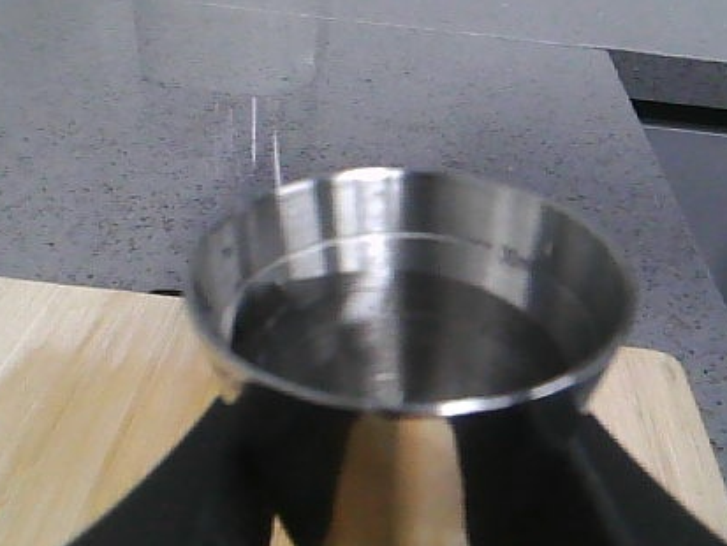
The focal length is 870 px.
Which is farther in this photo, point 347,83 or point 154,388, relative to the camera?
point 347,83

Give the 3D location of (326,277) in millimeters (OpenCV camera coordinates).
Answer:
(-5, 1, 117)

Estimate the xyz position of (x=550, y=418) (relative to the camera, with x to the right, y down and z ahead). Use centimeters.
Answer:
(1.8, 1.4, 8.5)

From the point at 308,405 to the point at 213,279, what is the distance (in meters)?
0.027

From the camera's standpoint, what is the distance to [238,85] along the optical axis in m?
0.539

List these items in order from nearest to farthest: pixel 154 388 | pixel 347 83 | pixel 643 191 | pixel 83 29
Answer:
pixel 154 388, pixel 643 191, pixel 347 83, pixel 83 29

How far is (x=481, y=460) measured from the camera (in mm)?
84

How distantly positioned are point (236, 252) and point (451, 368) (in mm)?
35

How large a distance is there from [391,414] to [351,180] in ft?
0.142

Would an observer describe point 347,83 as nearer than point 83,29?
Yes

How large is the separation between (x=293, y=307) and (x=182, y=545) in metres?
0.043

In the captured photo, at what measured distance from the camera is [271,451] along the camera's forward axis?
0.091m

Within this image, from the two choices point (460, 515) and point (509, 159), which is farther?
point (509, 159)

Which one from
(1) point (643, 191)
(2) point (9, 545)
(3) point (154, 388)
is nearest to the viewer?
(2) point (9, 545)

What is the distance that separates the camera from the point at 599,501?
3.34 inches

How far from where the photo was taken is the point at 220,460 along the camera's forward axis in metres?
0.091

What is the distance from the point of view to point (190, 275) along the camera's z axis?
0.102 metres

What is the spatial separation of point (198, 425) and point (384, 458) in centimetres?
2.6

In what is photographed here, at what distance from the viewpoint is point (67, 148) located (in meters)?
0.448

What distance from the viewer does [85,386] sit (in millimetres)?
282

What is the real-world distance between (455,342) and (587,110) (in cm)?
46.9

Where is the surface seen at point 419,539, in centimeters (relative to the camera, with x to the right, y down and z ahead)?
(0.6, 2.7, 9.3)

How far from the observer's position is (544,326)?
4.44 inches
